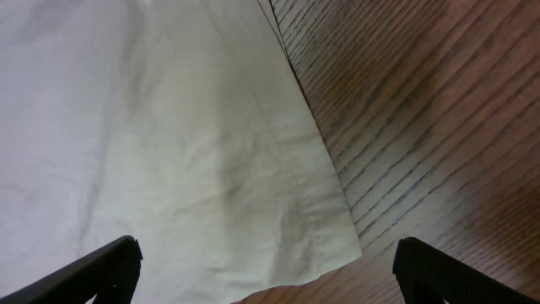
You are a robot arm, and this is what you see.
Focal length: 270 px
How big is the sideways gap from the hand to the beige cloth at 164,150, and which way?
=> 6.9 cm to the left
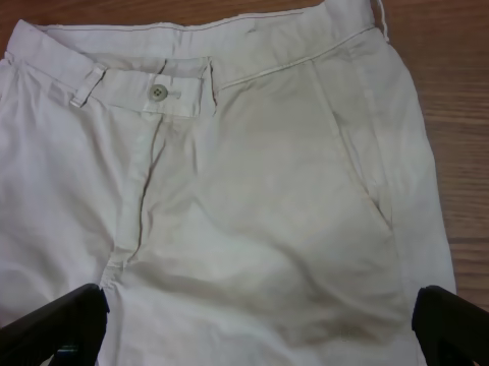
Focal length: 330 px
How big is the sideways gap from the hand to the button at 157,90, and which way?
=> 10.8 cm to the left
